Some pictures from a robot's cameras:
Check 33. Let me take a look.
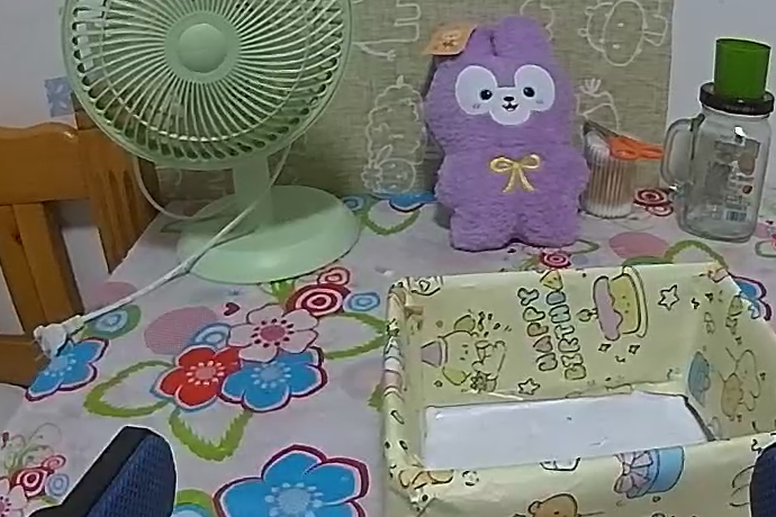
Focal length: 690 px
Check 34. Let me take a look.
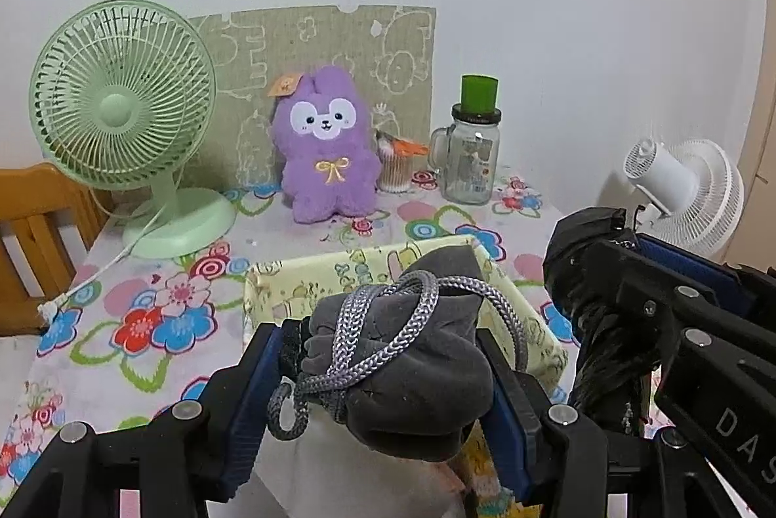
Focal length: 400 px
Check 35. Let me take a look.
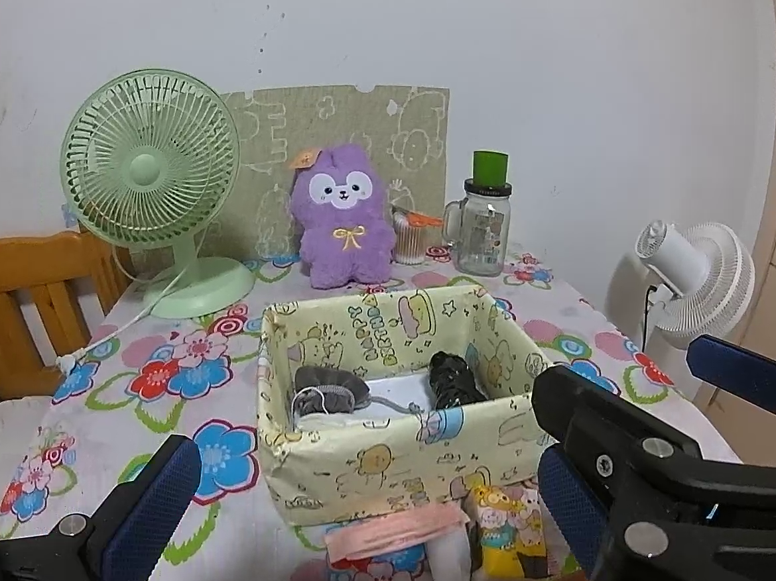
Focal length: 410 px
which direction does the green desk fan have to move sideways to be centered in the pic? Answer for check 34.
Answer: Right.
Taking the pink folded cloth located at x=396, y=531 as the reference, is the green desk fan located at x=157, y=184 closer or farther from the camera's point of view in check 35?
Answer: Farther.
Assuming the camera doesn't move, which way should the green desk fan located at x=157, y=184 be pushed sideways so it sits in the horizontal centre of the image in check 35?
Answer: Right.
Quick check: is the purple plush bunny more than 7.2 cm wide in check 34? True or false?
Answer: True.
